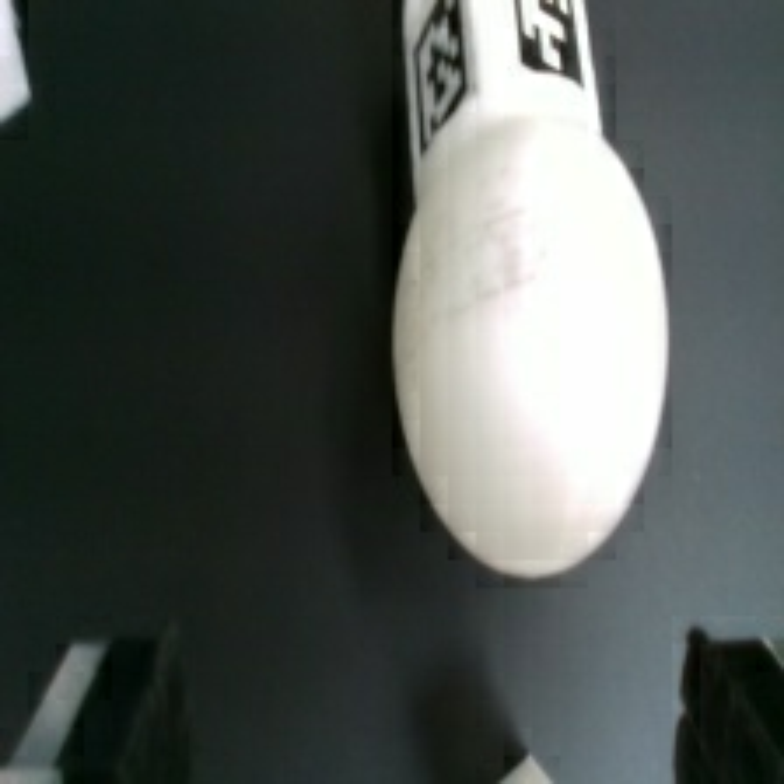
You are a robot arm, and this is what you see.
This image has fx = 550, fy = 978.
Would a robot that believes the bulb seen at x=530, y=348 is further right than the slanted white strip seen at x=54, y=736 in this view be mistaken?
Answer: no
Quick one: tapping the slanted white strip to move it nearer the bulb. right or left side, as seen in the image?
Answer: left
Does the slanted white strip fail to be nearer the lens than the bulb?
Answer: no
If rows were numbered upward starting from the bottom edge, which of the bulb or the slanted white strip would be in a higher-numbered row?
Answer: the bulb
